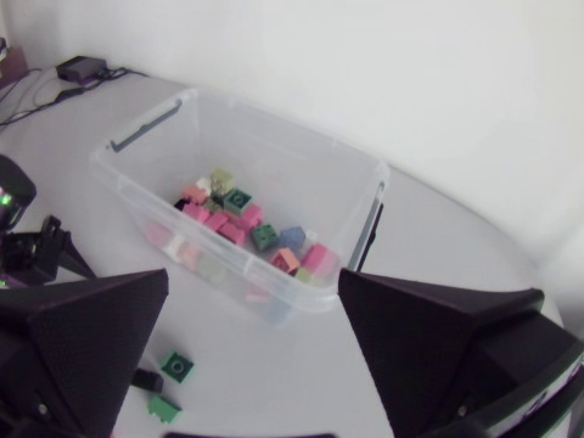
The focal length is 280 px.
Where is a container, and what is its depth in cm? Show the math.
Position in the image: (314, 181)
Edge pixels: (197, 271), (266, 112)
Span in the image = √((266 − 197)² + (271 − 112)²) = 173 px
Physical span ≈ 21.9 cm
Distance = focal length × physical span ÷ span in the image = 280 × 21.9 ÷ 173 = 35.4 cm
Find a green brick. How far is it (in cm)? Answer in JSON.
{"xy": [263, 232], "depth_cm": 39.1}
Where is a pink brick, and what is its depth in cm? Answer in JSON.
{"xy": [236, 231], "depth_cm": 38.0}
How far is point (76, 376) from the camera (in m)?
0.05
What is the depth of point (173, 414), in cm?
22.2
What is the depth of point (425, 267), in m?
0.40
